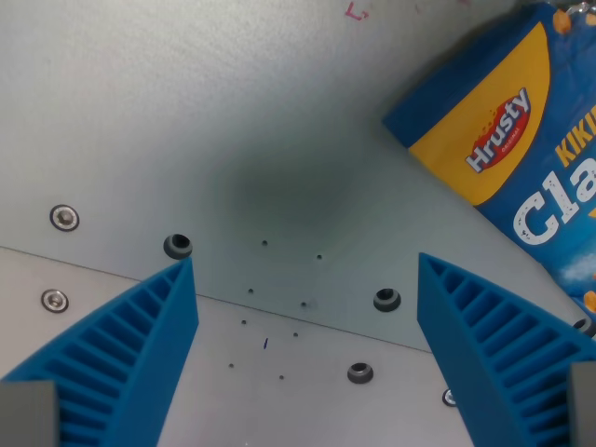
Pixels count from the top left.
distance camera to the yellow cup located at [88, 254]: not found
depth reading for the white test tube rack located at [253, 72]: not visible
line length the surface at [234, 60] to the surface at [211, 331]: 17.7 centimeters
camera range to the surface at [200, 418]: 41.1 centimeters
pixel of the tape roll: not found
